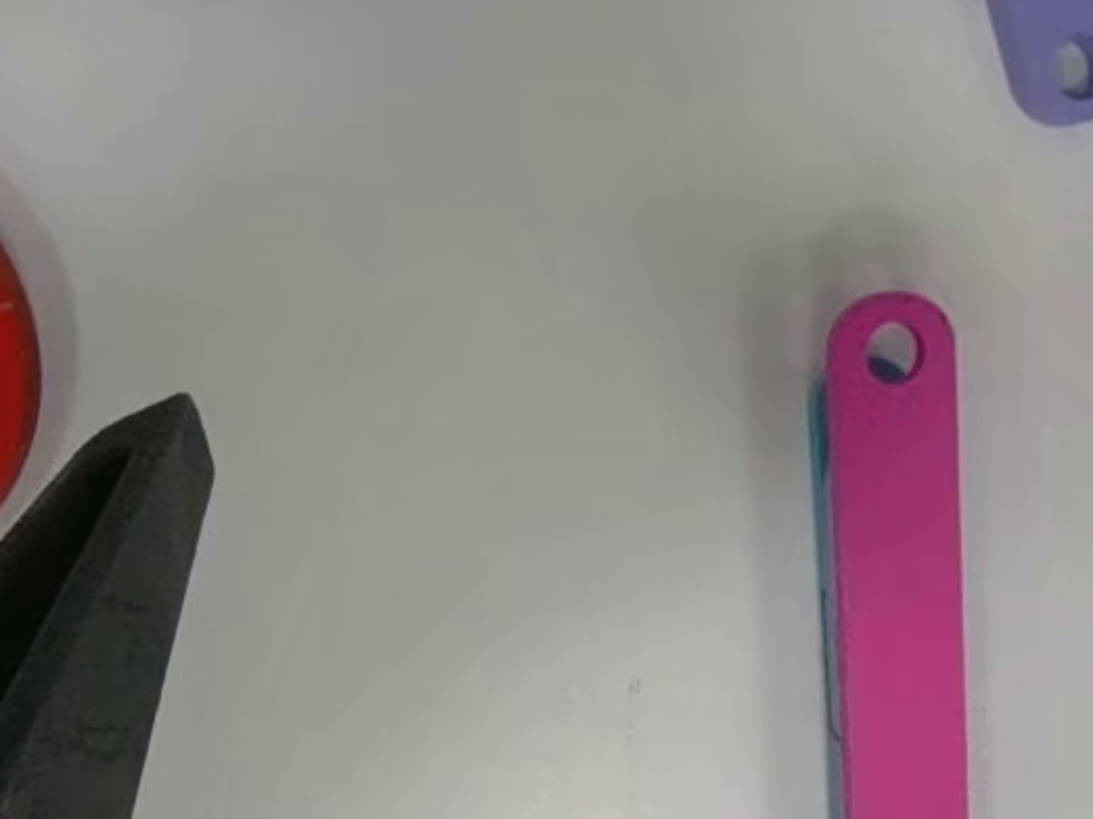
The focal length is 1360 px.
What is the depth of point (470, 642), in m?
0.216
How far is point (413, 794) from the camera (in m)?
0.218
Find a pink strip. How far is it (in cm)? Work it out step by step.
Position in the image: (890, 417)
Edge pixels: (840, 689), (963, 686)
Size in the image = √((963 − 840)² + (689 − 686)²) = 123 px
Real size ≈ 2.0 cm
Distance = focal length × real size ÷ size in the image = 1360 × 2.0 ÷ 123 = 22.1 cm
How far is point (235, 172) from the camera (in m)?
0.201
